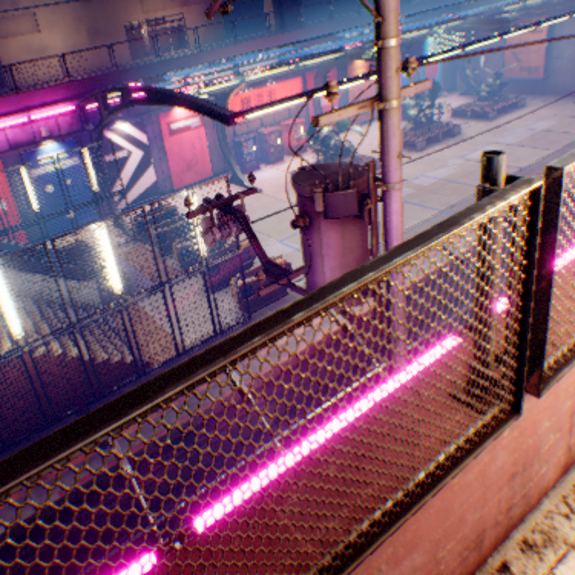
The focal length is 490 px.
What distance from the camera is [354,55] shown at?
1701 cm

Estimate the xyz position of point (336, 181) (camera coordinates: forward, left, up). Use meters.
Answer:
(5.41, -0.51, 1.19)

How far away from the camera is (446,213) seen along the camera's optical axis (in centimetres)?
2102

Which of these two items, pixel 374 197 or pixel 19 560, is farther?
pixel 374 197

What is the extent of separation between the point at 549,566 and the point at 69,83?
78.3 ft

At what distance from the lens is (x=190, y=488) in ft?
40.7

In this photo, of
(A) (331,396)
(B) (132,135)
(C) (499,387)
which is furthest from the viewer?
(B) (132,135)

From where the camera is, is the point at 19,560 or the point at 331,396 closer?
the point at 19,560

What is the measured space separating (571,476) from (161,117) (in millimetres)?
24564

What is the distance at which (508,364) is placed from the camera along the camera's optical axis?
8.08 ft

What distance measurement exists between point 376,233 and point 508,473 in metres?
3.02

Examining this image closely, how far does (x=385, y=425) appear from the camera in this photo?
270 cm

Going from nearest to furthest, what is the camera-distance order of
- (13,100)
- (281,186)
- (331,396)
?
(331,396), (13,100), (281,186)

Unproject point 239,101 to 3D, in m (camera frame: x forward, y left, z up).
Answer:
(26.95, 2.77, 10.76)

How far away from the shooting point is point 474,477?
2.69 metres

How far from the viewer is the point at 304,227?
19.0 ft

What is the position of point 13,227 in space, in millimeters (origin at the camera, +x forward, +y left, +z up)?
(17959, 10933, 2370)

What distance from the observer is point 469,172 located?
80.6 ft

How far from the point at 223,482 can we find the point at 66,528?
11.9 m

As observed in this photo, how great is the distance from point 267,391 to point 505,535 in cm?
1107

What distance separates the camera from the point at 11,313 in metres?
10.6

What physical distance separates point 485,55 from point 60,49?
3388 centimetres

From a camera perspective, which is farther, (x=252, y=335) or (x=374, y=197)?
(x=374, y=197)
